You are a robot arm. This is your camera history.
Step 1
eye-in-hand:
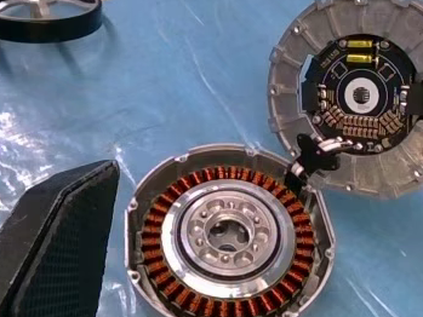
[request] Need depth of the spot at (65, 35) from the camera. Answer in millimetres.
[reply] 298 mm
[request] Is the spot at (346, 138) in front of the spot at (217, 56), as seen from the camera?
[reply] Yes
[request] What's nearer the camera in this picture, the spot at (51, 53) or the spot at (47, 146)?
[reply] The spot at (47, 146)
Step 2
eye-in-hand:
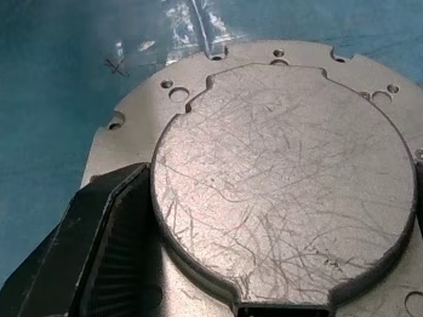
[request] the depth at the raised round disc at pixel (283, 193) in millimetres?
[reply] 92 mm
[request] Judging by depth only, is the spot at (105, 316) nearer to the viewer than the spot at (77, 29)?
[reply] Yes
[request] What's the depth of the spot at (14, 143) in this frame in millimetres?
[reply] 155 mm
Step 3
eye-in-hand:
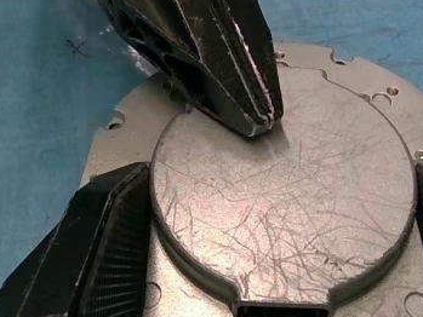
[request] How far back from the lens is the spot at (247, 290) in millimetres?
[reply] 83 mm
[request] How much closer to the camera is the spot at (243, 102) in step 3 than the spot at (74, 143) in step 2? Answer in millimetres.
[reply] 60 mm
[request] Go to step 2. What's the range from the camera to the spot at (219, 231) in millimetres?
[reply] 88 mm
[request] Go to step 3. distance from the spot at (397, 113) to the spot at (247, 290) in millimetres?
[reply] 57 mm
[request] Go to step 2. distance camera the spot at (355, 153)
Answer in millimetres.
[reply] 96 mm
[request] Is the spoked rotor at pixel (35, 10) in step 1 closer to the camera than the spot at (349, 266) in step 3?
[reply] No
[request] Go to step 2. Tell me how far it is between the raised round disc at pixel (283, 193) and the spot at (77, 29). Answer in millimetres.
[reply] 125 mm
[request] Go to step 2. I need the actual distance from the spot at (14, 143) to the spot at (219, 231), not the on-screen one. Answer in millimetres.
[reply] 95 mm
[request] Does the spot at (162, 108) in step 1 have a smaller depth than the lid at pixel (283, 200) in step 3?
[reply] No
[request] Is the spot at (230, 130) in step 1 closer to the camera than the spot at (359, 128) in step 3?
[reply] No
